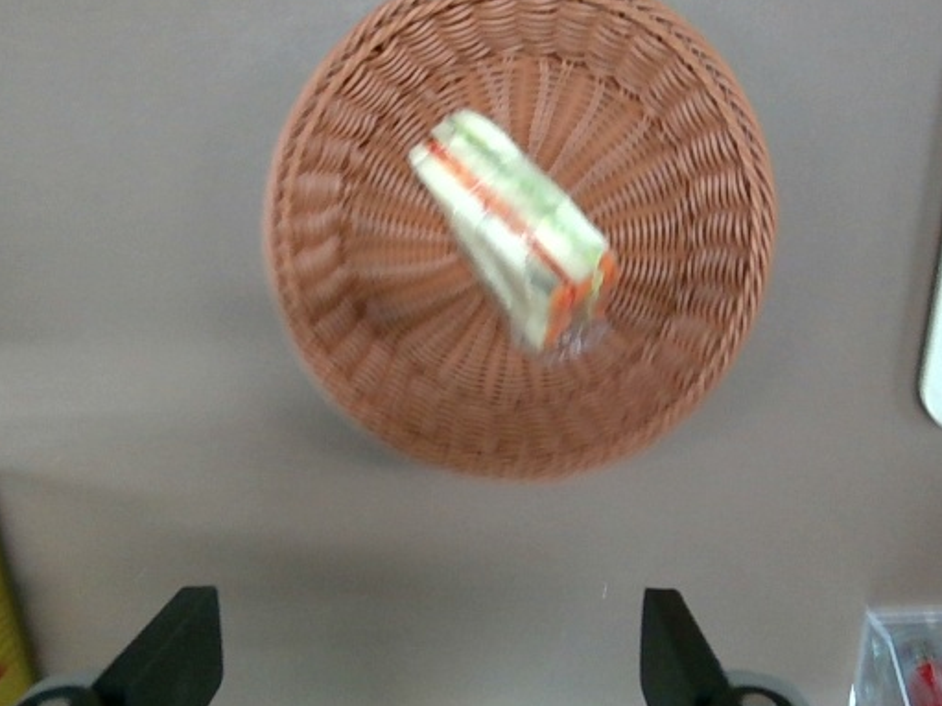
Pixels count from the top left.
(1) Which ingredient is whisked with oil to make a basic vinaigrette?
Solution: Vinegar
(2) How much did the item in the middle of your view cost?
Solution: I can't tell its price from the photo.
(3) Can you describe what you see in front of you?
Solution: A wrapped sandwich lies in a round brown wicker basket on a grey surface, with two dark gripper fingers at the bottom and parts of other objects at the edges.
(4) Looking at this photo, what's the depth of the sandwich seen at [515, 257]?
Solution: 348 millimetres
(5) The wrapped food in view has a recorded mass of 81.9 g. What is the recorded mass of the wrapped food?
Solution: 81.9 g
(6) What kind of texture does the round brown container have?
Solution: A woven wicker texture
